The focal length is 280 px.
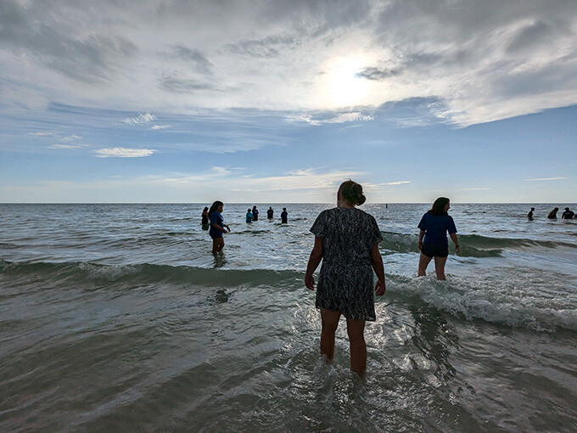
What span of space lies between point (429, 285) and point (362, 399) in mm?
4402

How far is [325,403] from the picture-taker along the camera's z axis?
2824 millimetres

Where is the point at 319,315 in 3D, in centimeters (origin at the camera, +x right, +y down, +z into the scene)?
(58, 185, 516)

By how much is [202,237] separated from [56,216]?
3970 cm

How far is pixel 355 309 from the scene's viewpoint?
2.90 meters

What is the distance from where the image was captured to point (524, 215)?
47812 mm

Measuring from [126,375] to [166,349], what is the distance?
0.67 m

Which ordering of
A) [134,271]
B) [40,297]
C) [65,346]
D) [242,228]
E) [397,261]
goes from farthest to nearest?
[242,228], [397,261], [134,271], [40,297], [65,346]

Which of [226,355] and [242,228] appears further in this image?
[242,228]

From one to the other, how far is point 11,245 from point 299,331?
627 inches

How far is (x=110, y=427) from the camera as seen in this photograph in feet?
8.34

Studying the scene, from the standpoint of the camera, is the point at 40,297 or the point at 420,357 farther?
the point at 40,297

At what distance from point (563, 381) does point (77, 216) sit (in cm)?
5418

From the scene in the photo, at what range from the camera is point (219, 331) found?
4566 mm

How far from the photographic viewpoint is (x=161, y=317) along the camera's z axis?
16.9 feet

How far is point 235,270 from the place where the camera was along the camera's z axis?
8.40 m

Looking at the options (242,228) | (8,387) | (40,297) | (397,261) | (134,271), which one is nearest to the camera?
(8,387)

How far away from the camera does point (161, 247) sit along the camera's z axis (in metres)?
13.7

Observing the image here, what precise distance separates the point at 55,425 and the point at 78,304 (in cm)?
399

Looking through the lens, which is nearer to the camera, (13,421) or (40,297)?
(13,421)

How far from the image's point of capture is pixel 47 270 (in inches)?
330

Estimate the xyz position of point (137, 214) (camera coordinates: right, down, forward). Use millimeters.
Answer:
(-30523, -427, 55469)

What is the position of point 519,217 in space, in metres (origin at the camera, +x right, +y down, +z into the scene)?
(34.26, 0.19, 40.78)
